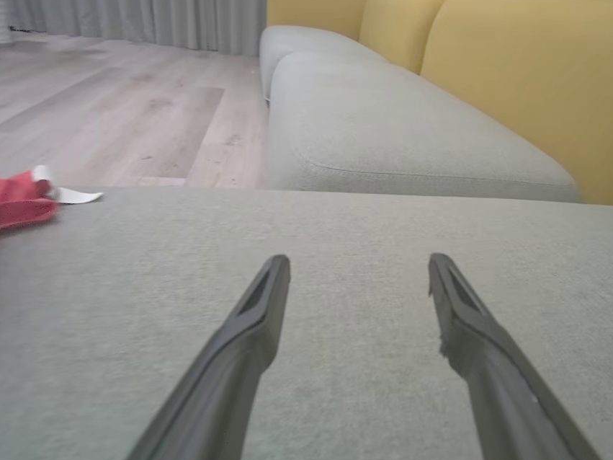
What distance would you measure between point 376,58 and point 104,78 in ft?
5.016

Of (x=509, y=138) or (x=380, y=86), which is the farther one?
(x=380, y=86)

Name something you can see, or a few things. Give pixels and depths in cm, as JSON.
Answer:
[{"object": "wooden floor", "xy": [75, 106], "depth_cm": 165.2}]

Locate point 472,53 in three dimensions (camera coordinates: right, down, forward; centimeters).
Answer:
(53.3, -57.2, 107.4)

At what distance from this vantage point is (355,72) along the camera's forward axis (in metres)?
1.026

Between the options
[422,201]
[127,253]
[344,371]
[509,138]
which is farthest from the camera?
[509,138]

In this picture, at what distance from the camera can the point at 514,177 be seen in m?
0.558

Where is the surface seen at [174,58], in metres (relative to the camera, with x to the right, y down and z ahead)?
(-0.982, -1.296, 2.803)

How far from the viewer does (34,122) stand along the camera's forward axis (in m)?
1.459

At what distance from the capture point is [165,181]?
3.778ft

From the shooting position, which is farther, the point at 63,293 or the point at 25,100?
the point at 25,100

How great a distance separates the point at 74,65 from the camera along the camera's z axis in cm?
228.3

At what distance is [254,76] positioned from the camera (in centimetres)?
259.1

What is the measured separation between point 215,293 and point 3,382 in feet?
0.330

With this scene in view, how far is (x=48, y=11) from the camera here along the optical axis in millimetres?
3098

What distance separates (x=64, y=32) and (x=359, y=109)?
3.582 m

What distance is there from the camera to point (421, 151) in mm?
570

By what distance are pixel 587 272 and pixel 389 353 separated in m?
0.203
